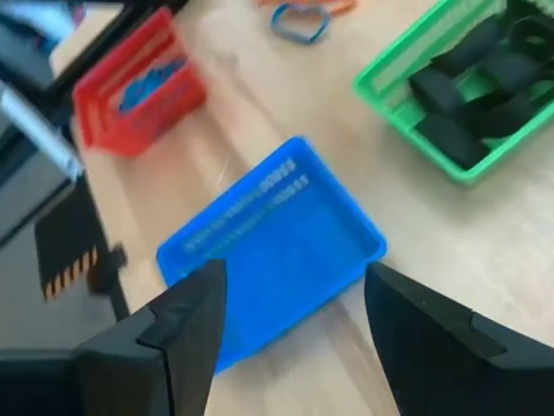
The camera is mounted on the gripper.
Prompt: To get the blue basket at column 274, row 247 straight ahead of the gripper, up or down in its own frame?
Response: The gripper should go down.

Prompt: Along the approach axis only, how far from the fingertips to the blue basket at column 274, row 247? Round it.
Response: 8 inches from the fingertips.

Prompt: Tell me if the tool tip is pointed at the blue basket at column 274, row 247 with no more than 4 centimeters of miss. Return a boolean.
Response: False

